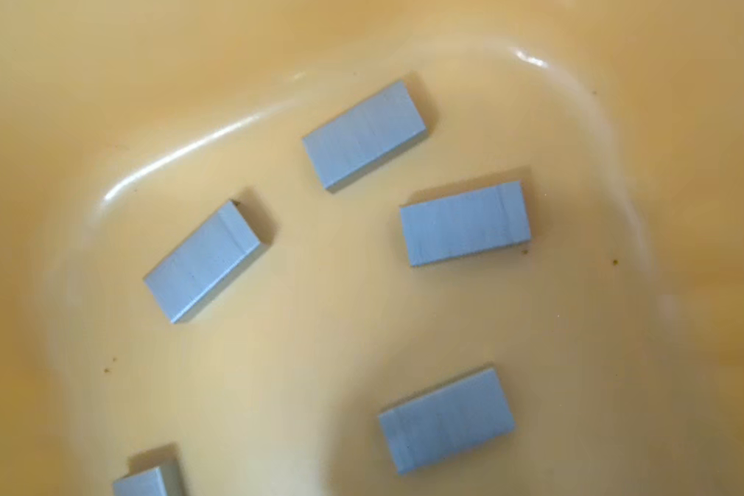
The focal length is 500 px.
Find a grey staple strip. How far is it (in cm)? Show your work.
Location: (448, 421)
Edges: (387, 444), (505, 398)
Size in pixels = sqrt((505 - 387)**2 + (444 - 398)**2) = 127 px
Physical size ~ 2.7 cm
Distance from the camera = focal length * physical size / size in pixels = 500 * 2.7 / 127 = 10.6 cm
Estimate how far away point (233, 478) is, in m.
0.114
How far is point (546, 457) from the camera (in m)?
0.106
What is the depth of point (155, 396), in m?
0.117
